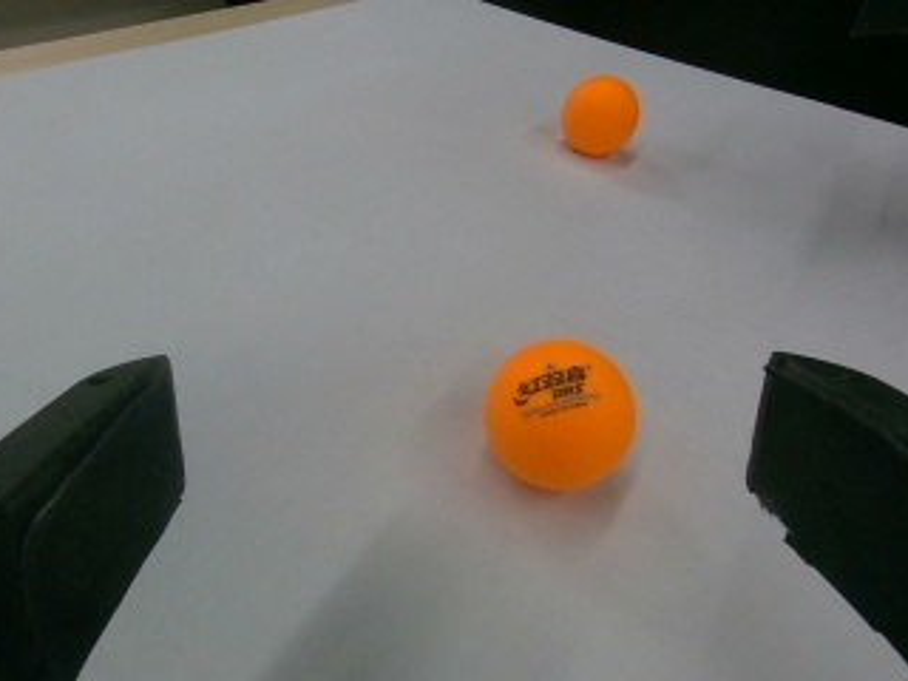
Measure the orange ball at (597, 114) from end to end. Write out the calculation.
Real span: about 3.8 cm
Endpoints: (573, 90), (626, 142)
Apparent span = sqrt((626 - 573)^2 + (142 - 90)^2) = 74 px
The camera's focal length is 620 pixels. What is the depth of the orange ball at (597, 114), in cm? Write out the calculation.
Distance = focal length * real span / apparent span = 620 * 3.8 / 74 = 31.8 cm
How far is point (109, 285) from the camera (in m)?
0.221
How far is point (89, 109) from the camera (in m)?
0.321
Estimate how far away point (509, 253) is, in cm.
25.9
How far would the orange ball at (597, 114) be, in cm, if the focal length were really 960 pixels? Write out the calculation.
Distance = focal length * real span / apparent span = 960 * 3.8 / 74 = 49.3 cm
